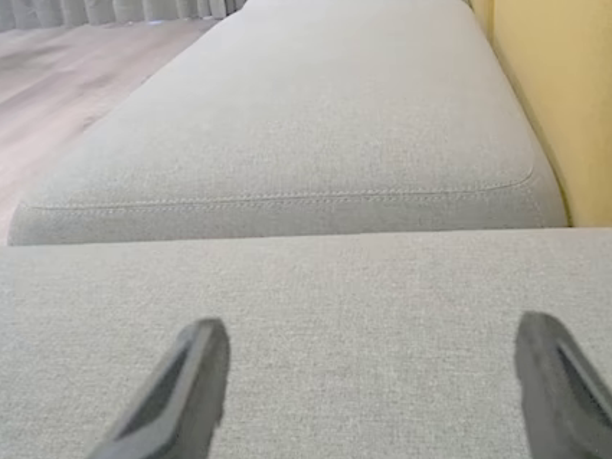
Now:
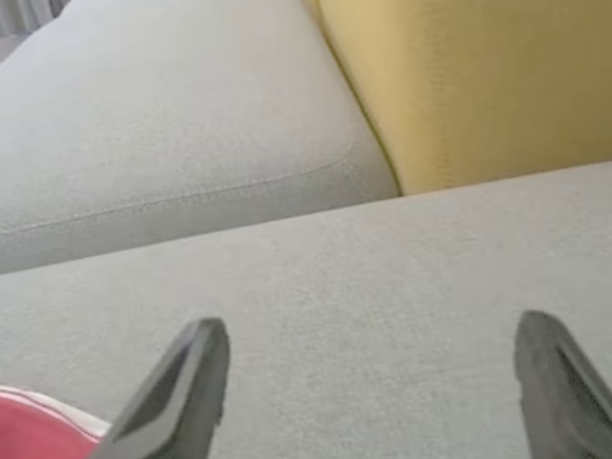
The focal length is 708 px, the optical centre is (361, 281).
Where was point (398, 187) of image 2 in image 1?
[568, 218]
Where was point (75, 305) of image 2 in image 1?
[285, 279]
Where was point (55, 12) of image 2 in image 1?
[233, 2]
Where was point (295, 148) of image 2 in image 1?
[477, 164]
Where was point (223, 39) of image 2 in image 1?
[407, 49]
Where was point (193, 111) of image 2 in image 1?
[381, 114]
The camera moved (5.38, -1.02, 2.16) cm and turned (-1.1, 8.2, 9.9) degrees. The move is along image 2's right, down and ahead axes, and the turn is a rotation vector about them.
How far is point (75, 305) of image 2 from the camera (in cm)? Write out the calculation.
Same point in image 1: (285, 279)
Lens distortion: small
Without the rotation = (285, 279) rotated by (1.1, -8.2, -9.9) degrees = (180, 288)
Disparity in x = 180 − 75 = 105 px
Pixels from centre = 180 − 361 = -181 px
Depth = (focal length × move right − pixels from centre × move ahead) ÷ disparity = (708 × 5.38 − (-181) × 2.16) ÷ 105 = (3809.04 − (-390.96)) ÷ 105 = 4200 ÷ 105 = 40.0 cm
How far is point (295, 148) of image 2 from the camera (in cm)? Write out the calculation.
Same point in image 1: (477, 164)
Lens distortion: small
Without the rotation = (477, 164) rotated by (1.1, -8.2, -9.9) degrees = (353, 142)
Disparity in x = 353 − 295 = 58 px
Pixels from centre = 353 − 361 = -8 px
Depth = (focal length × move right − pixels from centre × move ahead) ÷ disparity = (708 × 5.38 − (-8) × 2.16) ÷ 58 = (3809.04 − (-17.28)) ÷ 58 = 3826.32 ÷ 58 = 66.0 cm
